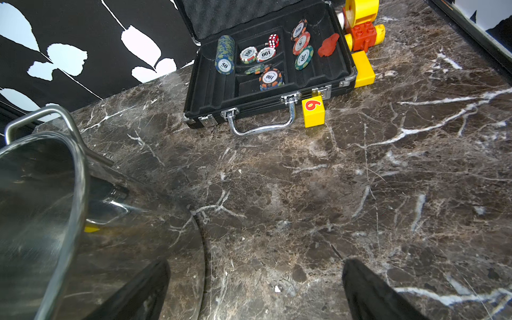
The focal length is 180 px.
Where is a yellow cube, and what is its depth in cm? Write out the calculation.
Location: (312, 111)
Opposite edges: (303, 112), (324, 109)
Size in pixels = sqrt((324 - 303)^2 + (112 - 109)^2) = 21 px
Real size: about 2.8 cm
Depth = focal length * real size / size in pixels = 180 * 2.8 / 21 = 24.0 cm
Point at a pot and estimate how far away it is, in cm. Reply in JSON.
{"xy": [41, 194], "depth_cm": 21.7}
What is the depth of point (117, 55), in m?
0.464
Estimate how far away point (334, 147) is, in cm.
24.9
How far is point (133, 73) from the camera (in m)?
0.506
